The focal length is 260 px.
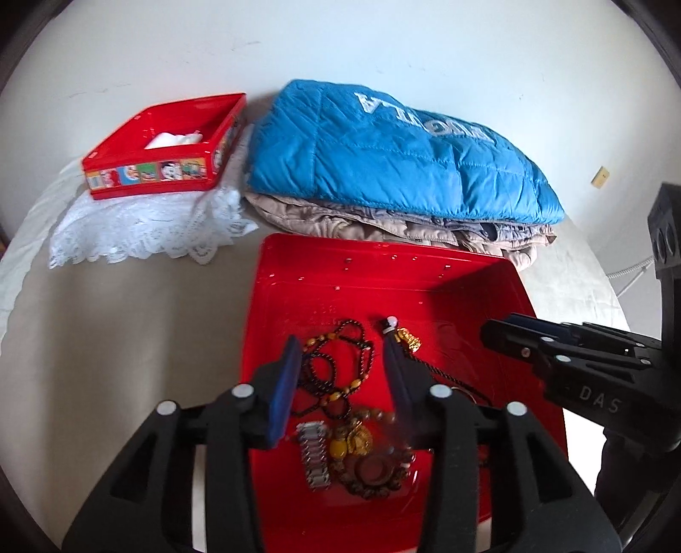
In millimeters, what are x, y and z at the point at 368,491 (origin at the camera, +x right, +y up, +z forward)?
(20, -158, 148)

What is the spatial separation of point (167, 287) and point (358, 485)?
0.248 meters

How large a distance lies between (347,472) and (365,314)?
14.4 centimetres

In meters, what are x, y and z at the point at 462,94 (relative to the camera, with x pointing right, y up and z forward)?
(0.251, 0.387, 0.402)

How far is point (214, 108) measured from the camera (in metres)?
0.380

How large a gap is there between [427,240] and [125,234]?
360 mm

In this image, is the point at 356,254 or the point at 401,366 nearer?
the point at 401,366

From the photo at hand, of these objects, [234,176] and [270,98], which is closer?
[234,176]

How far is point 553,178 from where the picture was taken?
0.564 metres

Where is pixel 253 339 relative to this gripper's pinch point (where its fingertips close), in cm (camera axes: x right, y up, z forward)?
(-5.8, -0.5, 3.4)

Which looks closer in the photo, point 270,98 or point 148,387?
point 148,387

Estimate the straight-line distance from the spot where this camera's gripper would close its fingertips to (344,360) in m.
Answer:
0.094

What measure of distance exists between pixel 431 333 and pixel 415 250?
0.086 metres

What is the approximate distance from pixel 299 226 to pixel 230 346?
14.5 centimetres

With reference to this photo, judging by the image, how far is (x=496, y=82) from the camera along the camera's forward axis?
1.203ft

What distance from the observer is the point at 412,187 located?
26.5 cm

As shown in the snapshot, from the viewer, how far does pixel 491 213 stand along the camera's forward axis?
0.284 metres

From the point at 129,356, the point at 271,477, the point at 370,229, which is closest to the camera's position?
the point at 271,477

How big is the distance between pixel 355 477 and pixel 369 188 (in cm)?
26.4

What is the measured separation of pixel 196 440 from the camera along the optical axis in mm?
63

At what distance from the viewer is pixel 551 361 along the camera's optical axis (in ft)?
0.261

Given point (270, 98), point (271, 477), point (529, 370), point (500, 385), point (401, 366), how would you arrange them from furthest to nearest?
point (270, 98), point (500, 385), point (529, 370), point (271, 477), point (401, 366)

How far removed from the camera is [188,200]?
0.265 m

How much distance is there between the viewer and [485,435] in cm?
6.2

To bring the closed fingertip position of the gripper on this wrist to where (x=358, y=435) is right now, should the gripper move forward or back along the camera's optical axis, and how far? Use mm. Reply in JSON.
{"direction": "forward", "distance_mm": 44}

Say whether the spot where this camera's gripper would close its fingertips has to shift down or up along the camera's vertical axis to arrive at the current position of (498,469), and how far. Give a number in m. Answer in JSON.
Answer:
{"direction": "down", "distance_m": 0.021}

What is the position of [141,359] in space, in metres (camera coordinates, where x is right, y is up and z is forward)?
(-0.178, -0.070, 0.175)
